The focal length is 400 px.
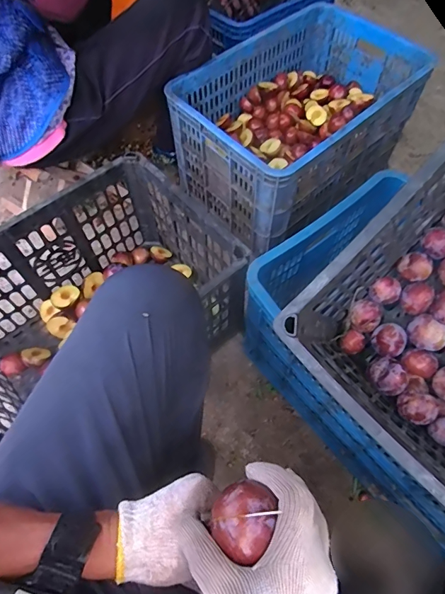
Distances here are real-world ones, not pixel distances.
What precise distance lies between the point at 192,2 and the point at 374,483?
3.176 feet

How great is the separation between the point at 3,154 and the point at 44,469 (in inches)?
23.27

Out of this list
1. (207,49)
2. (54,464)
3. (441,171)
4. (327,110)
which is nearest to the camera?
(54,464)

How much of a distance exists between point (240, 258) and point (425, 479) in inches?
16.31

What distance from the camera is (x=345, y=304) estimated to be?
0.655 metres

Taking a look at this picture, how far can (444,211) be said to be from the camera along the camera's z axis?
63.3 centimetres

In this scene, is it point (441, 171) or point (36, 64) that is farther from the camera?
point (36, 64)

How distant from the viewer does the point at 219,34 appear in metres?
1.010

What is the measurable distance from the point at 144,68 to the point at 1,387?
0.673 m

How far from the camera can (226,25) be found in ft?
3.303

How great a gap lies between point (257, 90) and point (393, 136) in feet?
1.194

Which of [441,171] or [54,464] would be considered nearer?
[54,464]

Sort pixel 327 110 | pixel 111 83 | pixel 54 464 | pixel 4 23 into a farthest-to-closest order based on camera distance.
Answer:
pixel 327 110
pixel 111 83
pixel 4 23
pixel 54 464

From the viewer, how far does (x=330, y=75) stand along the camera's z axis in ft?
3.570

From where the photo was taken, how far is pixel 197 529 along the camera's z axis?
12.49 inches

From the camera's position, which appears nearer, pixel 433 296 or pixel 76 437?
pixel 76 437

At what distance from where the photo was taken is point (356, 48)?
101.2 cm

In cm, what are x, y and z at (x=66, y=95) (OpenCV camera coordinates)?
(-27.5, -35.4, 69.6)

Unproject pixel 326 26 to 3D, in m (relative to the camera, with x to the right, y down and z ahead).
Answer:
(0.270, -0.703, 1.030)

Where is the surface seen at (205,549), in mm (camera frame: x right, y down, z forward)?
(-13, 192, 306)

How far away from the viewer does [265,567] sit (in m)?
0.285

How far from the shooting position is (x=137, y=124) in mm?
1217

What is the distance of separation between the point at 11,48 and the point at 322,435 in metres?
0.851
